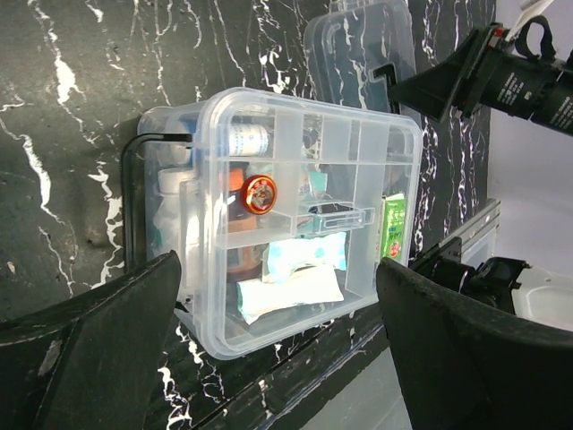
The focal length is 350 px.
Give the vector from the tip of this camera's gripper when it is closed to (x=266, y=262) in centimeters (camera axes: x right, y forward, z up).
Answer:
(-0.8, 9.0, -1.2)

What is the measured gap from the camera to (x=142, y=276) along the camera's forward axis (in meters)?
0.113

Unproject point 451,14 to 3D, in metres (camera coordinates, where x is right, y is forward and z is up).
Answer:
(0.264, 0.533, 0.311)

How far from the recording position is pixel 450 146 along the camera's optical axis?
0.609 m

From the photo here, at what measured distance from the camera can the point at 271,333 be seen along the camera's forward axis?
0.774ft

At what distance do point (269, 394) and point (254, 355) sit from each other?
6.9 cm

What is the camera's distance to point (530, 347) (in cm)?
5.6

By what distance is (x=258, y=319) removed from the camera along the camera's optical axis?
0.244 m

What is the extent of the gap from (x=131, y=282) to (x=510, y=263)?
24.12 inches

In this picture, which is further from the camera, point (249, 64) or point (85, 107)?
point (249, 64)

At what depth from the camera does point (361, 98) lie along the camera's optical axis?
438 mm

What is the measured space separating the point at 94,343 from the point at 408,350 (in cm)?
8.8

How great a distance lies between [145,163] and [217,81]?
97 millimetres

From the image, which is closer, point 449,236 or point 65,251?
point 65,251

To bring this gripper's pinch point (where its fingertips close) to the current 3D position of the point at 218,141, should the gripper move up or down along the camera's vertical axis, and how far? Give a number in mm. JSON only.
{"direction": "up", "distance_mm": 59}

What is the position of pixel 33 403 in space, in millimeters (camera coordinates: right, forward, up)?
(-46, 64, -35)

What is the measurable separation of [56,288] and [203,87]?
7.86 inches

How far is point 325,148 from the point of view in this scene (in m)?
0.245

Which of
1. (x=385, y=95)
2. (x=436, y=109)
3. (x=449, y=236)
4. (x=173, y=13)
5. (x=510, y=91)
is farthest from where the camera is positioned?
(x=449, y=236)

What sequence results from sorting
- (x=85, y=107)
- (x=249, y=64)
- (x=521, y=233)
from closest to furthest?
(x=85, y=107)
(x=249, y=64)
(x=521, y=233)

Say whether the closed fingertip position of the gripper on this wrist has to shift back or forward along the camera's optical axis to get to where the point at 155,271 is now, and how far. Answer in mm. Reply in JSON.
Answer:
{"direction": "back", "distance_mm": 29}

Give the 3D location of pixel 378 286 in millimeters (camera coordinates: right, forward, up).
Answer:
(40, 144, -28)

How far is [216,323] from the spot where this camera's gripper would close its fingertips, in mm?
80

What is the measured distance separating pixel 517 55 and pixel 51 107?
441 mm

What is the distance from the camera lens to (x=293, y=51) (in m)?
0.358

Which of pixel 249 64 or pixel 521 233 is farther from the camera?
pixel 521 233

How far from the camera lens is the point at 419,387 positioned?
100 mm
